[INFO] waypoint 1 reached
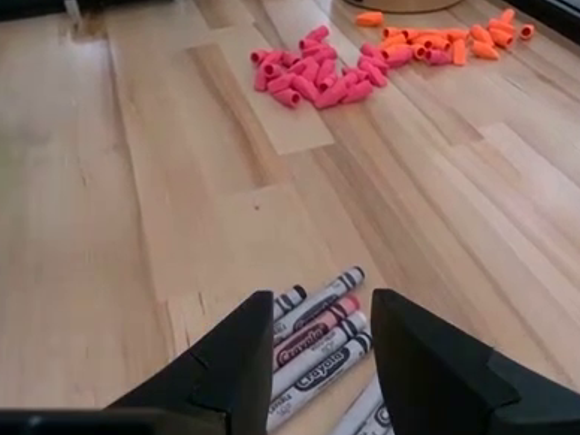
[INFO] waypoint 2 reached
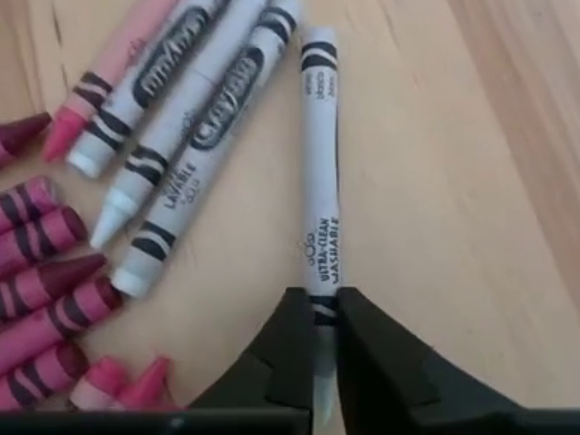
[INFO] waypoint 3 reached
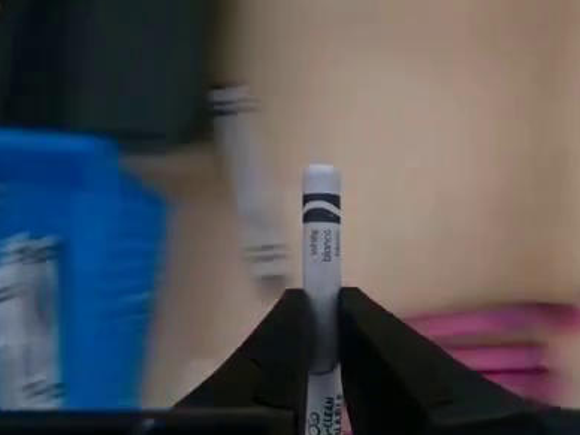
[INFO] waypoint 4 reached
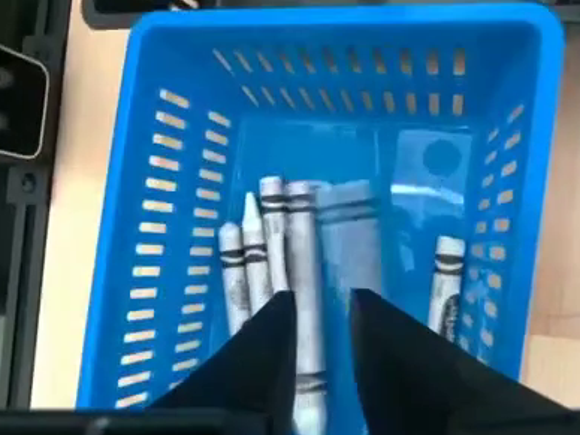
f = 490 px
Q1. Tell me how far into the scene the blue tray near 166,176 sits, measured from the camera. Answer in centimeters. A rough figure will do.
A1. approximately 15 cm

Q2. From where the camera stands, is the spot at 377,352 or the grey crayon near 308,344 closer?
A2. the spot at 377,352

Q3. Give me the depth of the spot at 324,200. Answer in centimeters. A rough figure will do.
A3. approximately 17 cm

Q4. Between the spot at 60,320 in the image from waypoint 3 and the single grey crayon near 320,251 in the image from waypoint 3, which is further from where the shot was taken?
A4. the spot at 60,320 in the image from waypoint 3

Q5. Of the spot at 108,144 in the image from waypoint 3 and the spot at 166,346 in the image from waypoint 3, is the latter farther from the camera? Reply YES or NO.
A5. YES

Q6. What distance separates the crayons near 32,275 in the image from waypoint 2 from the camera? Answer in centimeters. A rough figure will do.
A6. approximately 10 cm

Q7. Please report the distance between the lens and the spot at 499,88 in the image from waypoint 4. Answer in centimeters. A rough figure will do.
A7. approximately 13 cm

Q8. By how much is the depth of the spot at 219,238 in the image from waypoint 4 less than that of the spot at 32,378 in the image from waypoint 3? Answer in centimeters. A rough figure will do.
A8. 3 cm

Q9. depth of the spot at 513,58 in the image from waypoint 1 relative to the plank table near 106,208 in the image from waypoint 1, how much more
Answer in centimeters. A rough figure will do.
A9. approximately 12 cm

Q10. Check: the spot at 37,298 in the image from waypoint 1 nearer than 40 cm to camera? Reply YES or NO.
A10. YES

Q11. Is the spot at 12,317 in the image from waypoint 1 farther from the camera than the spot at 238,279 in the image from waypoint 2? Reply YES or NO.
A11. YES

